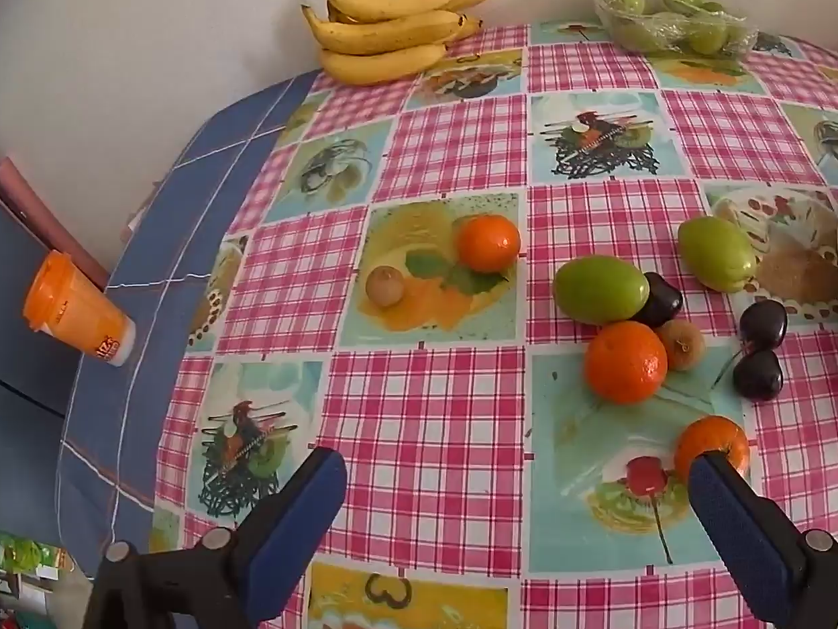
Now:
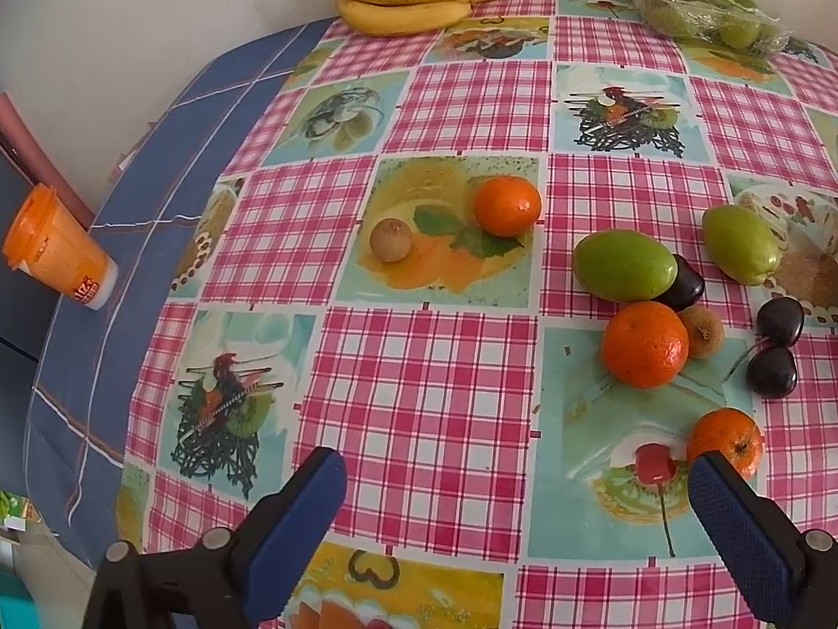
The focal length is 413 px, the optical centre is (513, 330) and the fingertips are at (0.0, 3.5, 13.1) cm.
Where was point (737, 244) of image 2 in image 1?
[710, 255]
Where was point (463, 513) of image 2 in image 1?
[467, 534]
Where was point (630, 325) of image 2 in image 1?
[608, 347]
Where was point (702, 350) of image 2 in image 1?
[682, 362]
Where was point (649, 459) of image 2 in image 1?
[640, 471]
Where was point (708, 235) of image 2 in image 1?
[684, 248]
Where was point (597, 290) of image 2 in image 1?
[577, 315]
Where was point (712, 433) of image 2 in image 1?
[697, 442]
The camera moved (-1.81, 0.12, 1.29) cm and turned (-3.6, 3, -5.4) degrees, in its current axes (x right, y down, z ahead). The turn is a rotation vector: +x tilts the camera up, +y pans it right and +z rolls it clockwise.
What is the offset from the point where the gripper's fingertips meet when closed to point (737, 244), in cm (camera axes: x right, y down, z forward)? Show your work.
Same point in image 1: (710, 255)
Lens distortion: too large to triangulate
Estimated depth: about 19.0 cm
Right of the camera: about 11.7 cm
Down from the camera: about -4.5 cm
Offset = (right, down, depth) - fingertips = (11.7, -4.5, 19.0) - (0.0, 3.5, 13.1) = (11.7, -8.0, 5.9) cm
Between the fingers? no
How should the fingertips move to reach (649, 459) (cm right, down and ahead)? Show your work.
Same point in image 1: (640, 471)
Lens distortion: small
With the camera's turn undone = (640, 471) rotated by (3.6, -3, 5.4) degrees = (602, 451)
Parallax in x = 602 - 649 = -47 px
Pixels from centre = 602 - 513 = 89 px
Depth = (focal length * move right - pixels from centre * move ahead) / parallax = (413 * (-1.81) - 89 * 1.29) / (-47) = (-747.53 - 114.81) / (-47) = -862.34 / (-47) = 18.3 cm
Right of the camera: about 6.5 cm
Down from the camera: about 6.2 cm
Offset = (right, down, depth) - fingertips = (6.5, 6.2, 18.3) - (0.0, 3.5, 13.1) = (6.5, 2.7, 5.2) cm
Between the fingers? no
